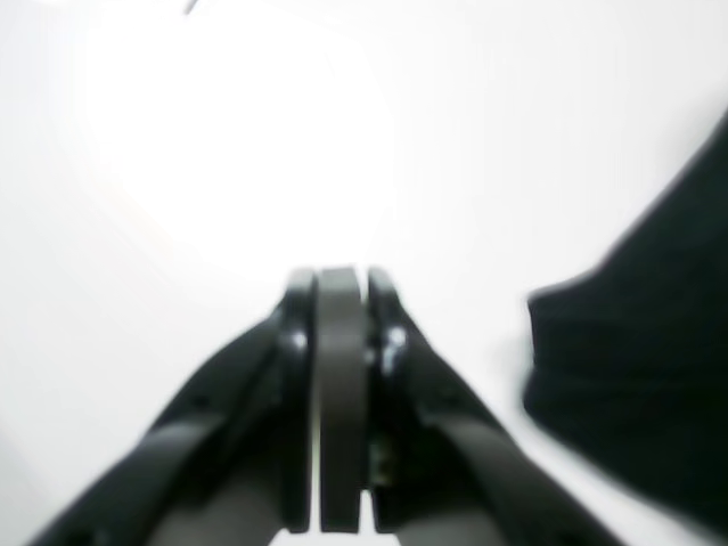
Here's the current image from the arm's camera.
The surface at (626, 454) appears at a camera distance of 22.5 cm.
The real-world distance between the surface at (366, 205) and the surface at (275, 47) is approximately 17.4 cm.
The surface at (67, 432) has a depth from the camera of 40.0 cm.
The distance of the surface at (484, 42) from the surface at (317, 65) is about 12.0 cm.
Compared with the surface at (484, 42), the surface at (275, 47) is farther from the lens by 10.4 cm.
